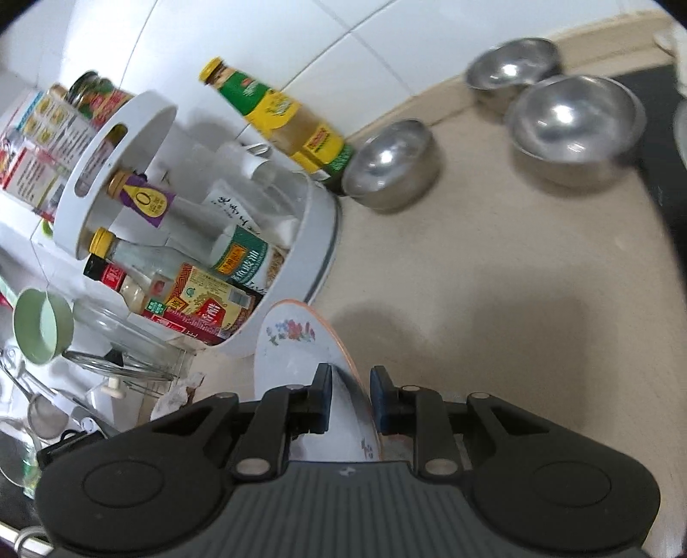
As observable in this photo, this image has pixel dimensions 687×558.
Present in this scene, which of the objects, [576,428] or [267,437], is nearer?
[267,437]

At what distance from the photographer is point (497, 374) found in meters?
0.189

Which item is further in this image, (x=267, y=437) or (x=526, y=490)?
(x=267, y=437)

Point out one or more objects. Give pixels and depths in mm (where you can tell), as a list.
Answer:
- green cup (40, 325)
- caddy (301, 239): 352 mm
- glass lid (115, 365)
- plate (296, 344): 176 mm

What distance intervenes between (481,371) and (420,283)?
10.2 centimetres

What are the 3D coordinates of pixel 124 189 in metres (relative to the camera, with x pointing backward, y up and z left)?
(-0.253, 0.111, 0.225)

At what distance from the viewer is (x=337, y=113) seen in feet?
1.307

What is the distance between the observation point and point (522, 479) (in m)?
0.048

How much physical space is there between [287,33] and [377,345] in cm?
38.3

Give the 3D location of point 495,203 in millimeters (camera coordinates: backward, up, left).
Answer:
(-249, 82, -129)

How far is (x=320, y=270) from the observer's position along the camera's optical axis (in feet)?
1.228

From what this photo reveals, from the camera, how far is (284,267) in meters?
0.343

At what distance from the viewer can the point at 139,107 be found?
0.810ft

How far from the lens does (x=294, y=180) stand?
418mm

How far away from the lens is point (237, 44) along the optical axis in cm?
30.4

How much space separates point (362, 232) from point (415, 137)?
0.128 meters

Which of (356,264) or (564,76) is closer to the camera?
(564,76)

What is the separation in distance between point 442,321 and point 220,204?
12.11 inches
